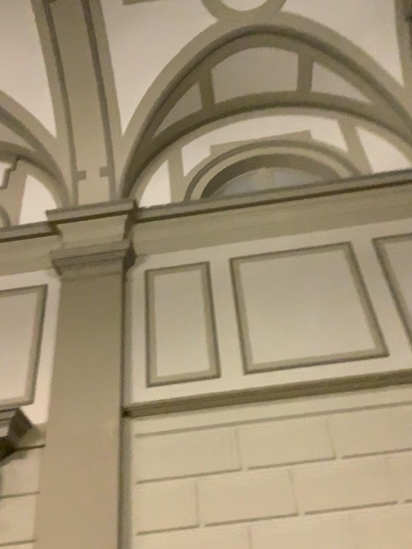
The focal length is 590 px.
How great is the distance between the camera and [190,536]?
3785 mm

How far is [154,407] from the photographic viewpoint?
14.5ft

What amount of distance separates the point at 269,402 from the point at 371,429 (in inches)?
29.3

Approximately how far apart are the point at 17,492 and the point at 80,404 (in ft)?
2.43

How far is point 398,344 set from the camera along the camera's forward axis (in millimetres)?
4504

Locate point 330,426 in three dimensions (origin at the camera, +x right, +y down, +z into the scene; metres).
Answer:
(0.88, 1.09, 4.16)

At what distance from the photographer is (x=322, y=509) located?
379cm

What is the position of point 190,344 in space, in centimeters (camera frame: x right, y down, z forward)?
(-13, 57, 478)

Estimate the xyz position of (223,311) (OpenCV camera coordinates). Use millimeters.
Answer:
(146, 316, 4973)

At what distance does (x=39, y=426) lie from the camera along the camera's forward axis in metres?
4.31

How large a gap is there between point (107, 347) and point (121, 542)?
1.50 metres

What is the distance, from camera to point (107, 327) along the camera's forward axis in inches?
192

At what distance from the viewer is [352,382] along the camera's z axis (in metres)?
4.35

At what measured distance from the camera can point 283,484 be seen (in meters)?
3.93

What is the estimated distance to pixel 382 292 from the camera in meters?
4.86
